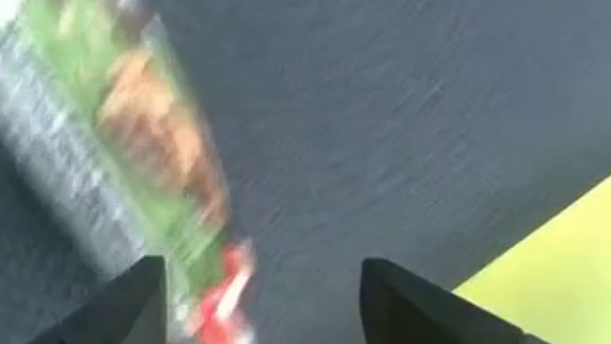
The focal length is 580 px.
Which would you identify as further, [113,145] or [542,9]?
[542,9]

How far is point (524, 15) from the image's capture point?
0.199 m

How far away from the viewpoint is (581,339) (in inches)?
9.41

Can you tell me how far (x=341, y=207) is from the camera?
0.170m

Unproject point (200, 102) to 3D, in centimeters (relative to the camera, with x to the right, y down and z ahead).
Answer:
(-2.6, -1.7, 14.2)

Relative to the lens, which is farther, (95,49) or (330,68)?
(330,68)

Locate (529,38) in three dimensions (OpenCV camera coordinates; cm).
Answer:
(7.1, -4.3, 20.2)

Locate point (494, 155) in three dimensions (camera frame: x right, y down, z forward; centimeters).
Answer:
(6.0, -0.5, 20.0)

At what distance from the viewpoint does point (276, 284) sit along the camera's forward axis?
16.1cm

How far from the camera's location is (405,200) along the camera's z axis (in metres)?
0.182

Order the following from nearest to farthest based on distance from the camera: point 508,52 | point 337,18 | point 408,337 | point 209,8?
1. point 408,337
2. point 209,8
3. point 337,18
4. point 508,52

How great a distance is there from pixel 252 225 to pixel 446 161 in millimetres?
70

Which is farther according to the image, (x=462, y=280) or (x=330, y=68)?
(x=462, y=280)

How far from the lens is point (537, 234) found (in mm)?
217

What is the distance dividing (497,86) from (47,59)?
0.477 ft

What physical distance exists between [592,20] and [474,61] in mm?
55

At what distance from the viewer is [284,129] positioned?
0.511 ft

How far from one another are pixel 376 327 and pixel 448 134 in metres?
0.102

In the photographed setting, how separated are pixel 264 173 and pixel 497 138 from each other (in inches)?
3.41

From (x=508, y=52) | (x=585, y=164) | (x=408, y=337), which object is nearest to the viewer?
(x=408, y=337)

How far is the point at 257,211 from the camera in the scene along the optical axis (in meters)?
0.154

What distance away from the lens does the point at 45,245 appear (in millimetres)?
124

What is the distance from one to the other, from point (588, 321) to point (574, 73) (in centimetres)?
9.6
